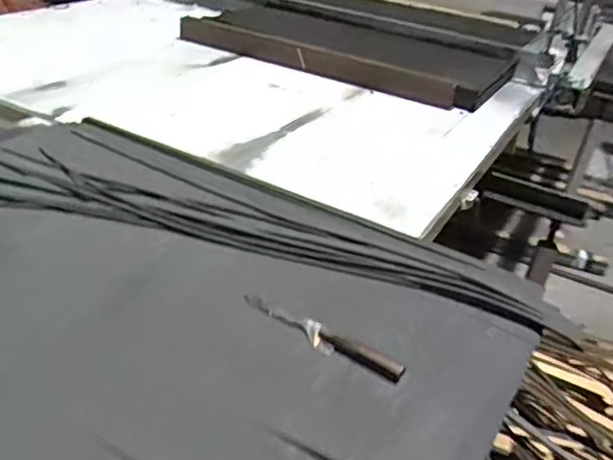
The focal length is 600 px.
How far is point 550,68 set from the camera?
1831 millimetres

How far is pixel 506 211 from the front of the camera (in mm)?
2518

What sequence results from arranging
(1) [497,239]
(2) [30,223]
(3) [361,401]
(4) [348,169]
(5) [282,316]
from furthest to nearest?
(1) [497,239], (4) [348,169], (2) [30,223], (5) [282,316], (3) [361,401]

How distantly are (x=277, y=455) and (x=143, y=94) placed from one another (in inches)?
49.58

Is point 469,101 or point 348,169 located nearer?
point 348,169

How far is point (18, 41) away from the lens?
1940mm

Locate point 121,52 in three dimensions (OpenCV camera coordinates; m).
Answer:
(-0.591, -0.565, 1.906)

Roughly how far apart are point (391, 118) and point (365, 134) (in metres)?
0.145

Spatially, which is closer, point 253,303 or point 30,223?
point 253,303

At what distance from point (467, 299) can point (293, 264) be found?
0.259 meters

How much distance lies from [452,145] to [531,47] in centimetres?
60.8

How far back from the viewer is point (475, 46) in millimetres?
1936

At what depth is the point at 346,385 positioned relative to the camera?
0.700 meters

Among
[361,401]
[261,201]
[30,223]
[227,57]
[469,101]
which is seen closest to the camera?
[361,401]

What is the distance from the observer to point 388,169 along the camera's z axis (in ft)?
4.546

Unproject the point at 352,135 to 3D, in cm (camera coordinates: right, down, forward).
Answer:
(11.2, -23.2, 147.7)

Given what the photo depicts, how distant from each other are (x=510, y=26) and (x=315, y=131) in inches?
46.58

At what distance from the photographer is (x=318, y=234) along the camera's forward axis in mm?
978

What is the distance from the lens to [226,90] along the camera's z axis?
172.4cm

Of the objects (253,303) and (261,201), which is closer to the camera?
(253,303)

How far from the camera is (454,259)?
0.945m

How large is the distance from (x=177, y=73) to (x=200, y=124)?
0.452 metres

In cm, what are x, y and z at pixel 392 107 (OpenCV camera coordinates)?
(23.5, -33.6, 165.3)
